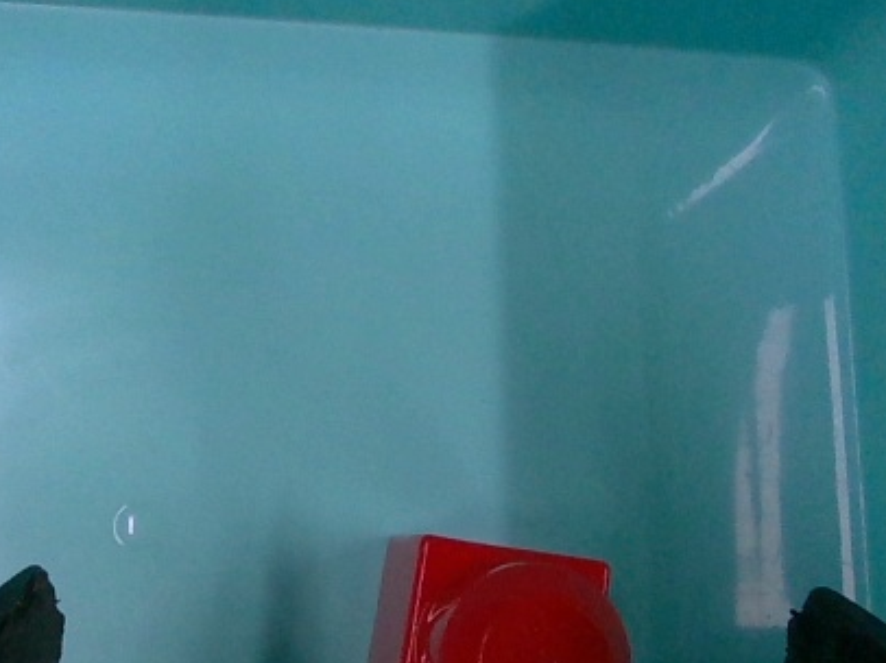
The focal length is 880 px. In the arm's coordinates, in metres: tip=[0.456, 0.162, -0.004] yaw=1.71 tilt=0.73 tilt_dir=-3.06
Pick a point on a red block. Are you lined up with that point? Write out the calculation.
Red block: at (500, 646)
Going straight down, the gripper lands at: (379, 612)
Gap right in the picture ≈ 0.015 m
Gap up in the picture ≈ -0.004 m
Picture right, in the arm's axes = (cos(yaw), sin(yaw)) = (cos(1.71), sin(1.71)) = (-0.139, 0.990)
Picture up, in the arm's axes = (-sin(yaw), cos(yaw)) = (-0.990, -0.139)
Move = gap right × picture right + gap up × picture up = 0.015 × (-0.139, 0.990) + (-0.004) × (-0.990, -0.139) = (0.002, 0.015) m
Target = tip + move = (0.456, 0.162) + (0.002, 0.015) = (0.458, 0.177) m
Length of the move = √(0.002² + 0.015²) = 0.015 m
Lined up (within 0.02 m)? 0.015 < 0.02, so yes
